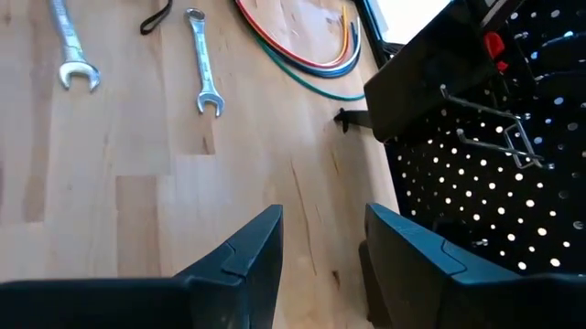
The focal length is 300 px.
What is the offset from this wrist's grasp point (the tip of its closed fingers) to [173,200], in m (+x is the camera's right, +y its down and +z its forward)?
(-0.120, 0.013, 0.151)

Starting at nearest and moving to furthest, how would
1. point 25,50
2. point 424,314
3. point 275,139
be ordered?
point 424,314, point 25,50, point 275,139

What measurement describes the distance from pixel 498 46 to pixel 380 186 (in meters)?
0.227

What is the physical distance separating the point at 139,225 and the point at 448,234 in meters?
0.284

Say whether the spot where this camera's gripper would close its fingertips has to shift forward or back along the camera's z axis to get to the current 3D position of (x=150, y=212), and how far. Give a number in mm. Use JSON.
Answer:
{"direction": "forward", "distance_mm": 137}

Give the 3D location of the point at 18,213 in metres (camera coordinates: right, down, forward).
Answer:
(-0.193, 0.033, 0.203)

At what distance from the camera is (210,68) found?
1.096ft

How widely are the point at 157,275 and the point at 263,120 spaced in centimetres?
19.4

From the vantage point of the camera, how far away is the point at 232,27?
37.7 cm

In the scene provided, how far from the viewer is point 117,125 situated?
25.9 cm

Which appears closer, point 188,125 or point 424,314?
point 424,314

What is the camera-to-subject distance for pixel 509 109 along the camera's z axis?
0.843 ft

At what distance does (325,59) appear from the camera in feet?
1.497

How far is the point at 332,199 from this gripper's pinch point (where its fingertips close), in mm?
252

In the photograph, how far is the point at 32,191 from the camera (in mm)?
211

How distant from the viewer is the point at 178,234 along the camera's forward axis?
0.823 feet

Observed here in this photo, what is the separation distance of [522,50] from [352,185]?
0.719 feet

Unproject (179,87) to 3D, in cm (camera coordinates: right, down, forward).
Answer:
(-12.2, -8.1, 30.6)

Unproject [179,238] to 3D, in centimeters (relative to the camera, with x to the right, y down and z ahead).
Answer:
(-10.1, 6.2, 25.0)

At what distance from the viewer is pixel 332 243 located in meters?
0.333

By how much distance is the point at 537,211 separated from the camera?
0.253 meters

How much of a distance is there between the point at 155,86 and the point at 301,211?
198 mm

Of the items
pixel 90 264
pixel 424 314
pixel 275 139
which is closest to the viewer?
pixel 424 314

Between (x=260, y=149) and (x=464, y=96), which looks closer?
(x=464, y=96)

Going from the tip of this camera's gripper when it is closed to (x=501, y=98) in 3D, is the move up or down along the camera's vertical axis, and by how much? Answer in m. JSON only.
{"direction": "up", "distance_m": 0.074}

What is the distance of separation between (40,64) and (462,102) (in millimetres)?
355

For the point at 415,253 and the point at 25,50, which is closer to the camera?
the point at 415,253
